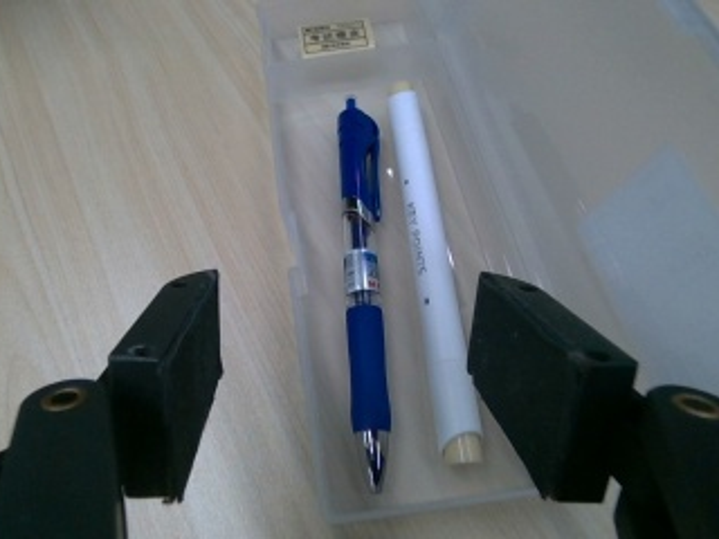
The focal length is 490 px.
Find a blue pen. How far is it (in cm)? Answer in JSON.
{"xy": [358, 279], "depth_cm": 16.0}
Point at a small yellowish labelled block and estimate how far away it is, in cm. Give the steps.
Position in the image: (335, 37)
Edges: (302, 42), (371, 35)
Span in the image = √((371 − 302)² + (42 − 35)²) = 69 px
Actual span ≈ 3.3 cm
Depth = focal length × actual span / span in the image = 490 × 3.3 / 69 = 23.4 cm
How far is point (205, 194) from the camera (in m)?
0.20
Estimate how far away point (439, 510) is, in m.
0.14
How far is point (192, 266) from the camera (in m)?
0.18
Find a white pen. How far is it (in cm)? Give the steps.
Position in the image: (430, 279)
Edges: (417, 279), (453, 273)
Span in the image = √((453 − 417)² + (279 − 273)²) = 36 px
Actual span ≈ 1.2 cm
Depth = focal length × actual span / span in the image = 490 × 1.2 / 36 = 16.3 cm
